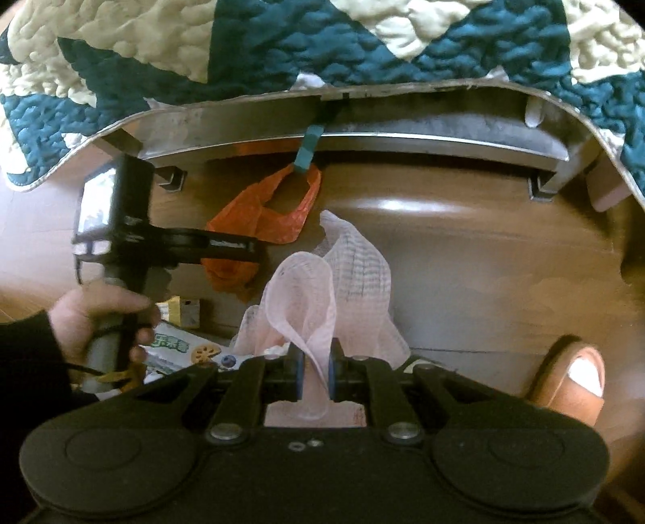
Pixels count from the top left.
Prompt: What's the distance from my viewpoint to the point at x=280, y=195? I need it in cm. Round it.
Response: About 39 cm.

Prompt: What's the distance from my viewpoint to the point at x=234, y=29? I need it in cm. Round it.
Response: About 13 cm.

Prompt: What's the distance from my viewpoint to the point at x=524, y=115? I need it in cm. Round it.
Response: About 23 cm.

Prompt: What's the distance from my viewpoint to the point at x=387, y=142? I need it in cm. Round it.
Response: About 27 cm.

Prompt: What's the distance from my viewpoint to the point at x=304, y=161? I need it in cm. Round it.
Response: About 29 cm.

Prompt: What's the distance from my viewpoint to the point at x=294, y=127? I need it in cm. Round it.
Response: About 28 cm.

